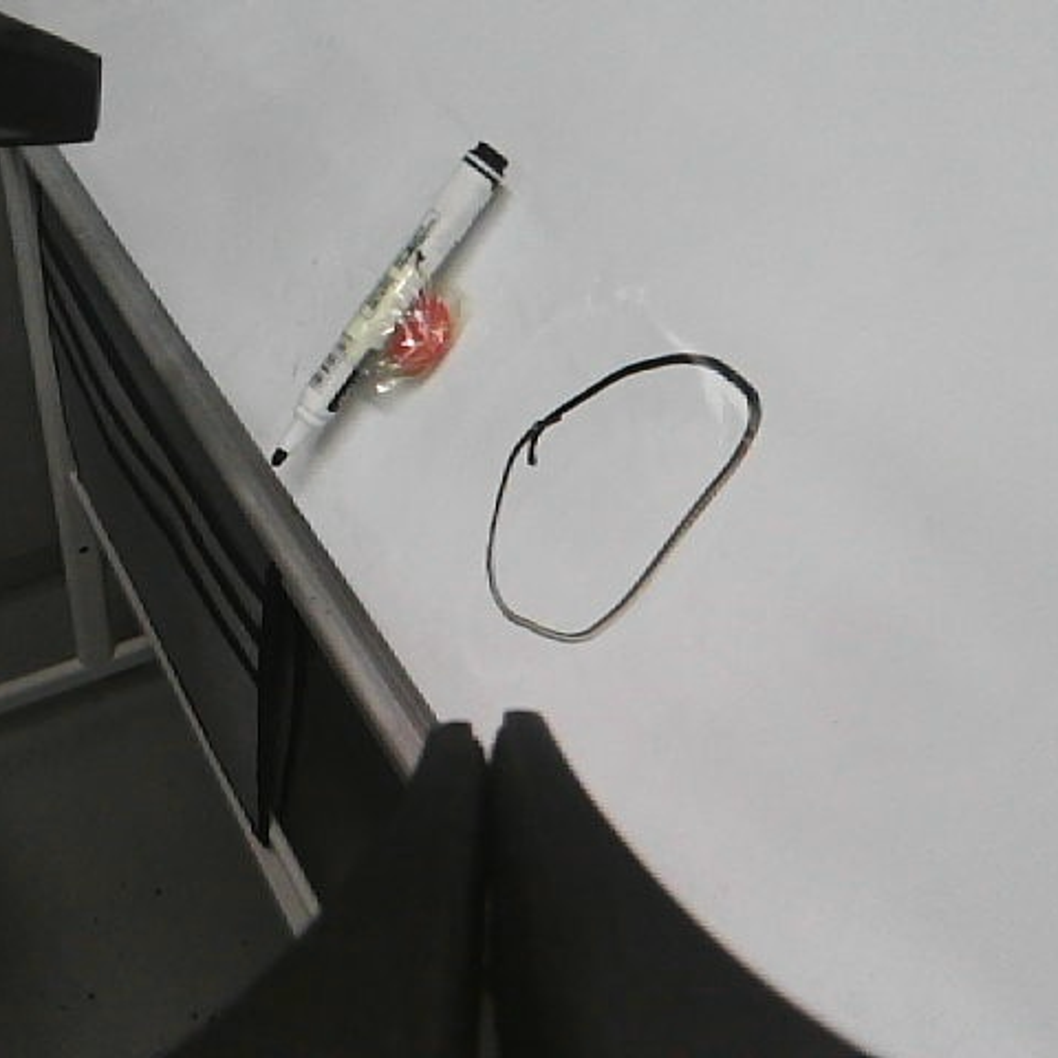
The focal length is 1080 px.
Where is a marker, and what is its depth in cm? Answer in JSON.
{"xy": [468, 192], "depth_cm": 37.7}
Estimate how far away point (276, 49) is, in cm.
48.3
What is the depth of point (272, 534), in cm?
41.4
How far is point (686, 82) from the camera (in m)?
0.349
